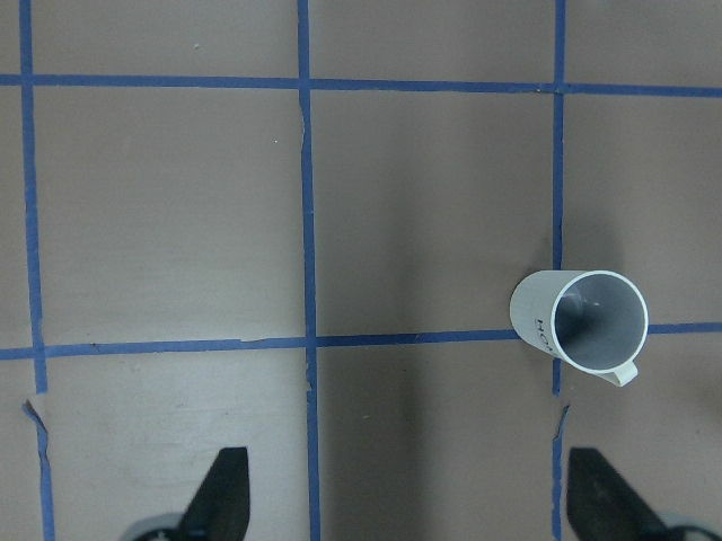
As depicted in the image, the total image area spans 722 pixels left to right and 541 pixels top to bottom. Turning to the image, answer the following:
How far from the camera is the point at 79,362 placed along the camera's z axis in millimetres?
468

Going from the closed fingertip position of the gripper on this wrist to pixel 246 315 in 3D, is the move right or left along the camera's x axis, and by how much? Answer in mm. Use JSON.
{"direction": "left", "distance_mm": 121}

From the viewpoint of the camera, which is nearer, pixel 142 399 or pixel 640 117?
pixel 142 399

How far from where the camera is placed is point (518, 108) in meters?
0.499

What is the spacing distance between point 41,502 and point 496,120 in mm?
548

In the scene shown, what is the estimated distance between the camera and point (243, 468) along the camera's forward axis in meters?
0.138

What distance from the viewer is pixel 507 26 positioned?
0.494 meters

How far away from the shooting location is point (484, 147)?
498mm

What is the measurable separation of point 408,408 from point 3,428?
0.366m

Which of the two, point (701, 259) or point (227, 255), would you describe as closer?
point (227, 255)

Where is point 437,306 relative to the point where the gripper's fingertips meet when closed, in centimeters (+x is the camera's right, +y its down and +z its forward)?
(5.8, -2.6, 34.0)

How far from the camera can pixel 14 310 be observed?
46.0 cm

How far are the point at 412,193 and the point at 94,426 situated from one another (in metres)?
0.361

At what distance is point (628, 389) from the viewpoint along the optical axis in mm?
526

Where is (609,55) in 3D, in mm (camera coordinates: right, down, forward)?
(238, -210, 506)

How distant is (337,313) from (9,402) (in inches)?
11.90

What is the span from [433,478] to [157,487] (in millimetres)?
259

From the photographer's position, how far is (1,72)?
0.449m

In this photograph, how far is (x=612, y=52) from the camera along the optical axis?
506 millimetres

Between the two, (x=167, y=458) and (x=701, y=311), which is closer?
(x=167, y=458)

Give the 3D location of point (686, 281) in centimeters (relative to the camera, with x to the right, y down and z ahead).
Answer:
(32.5, 0.9, 52.7)

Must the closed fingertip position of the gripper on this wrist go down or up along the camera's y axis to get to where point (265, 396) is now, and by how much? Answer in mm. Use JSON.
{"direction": "down", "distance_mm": 58}

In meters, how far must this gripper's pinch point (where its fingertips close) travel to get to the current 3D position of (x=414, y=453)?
0.366

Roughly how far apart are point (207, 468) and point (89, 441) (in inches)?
4.23

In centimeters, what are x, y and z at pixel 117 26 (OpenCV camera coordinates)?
(-21.6, -21.6, 45.8)
